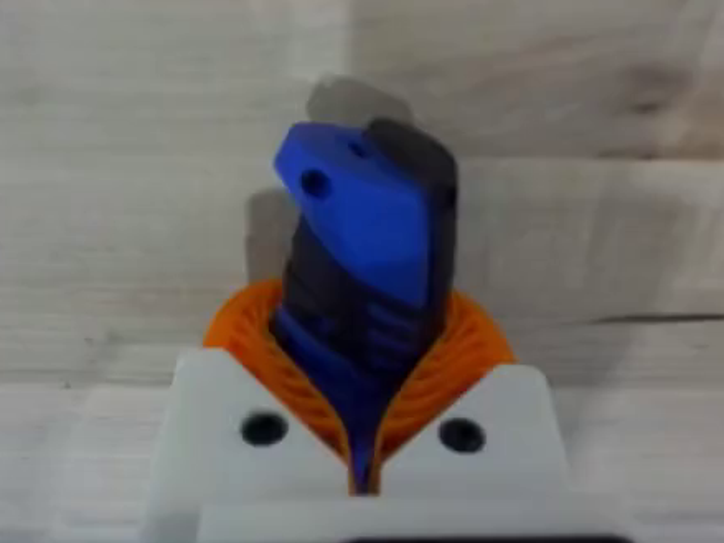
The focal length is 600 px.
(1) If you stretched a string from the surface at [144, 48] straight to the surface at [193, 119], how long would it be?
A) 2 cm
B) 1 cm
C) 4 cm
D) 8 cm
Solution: A
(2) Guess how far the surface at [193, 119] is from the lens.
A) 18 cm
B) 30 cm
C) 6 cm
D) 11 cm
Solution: A
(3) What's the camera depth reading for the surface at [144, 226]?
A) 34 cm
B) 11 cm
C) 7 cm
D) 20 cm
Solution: D
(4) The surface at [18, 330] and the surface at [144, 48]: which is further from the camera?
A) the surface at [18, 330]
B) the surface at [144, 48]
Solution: A
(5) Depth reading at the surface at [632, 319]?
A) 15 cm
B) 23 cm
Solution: B
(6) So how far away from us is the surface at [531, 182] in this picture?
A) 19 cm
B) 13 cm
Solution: A
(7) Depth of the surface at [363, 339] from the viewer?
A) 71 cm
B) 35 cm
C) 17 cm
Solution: C
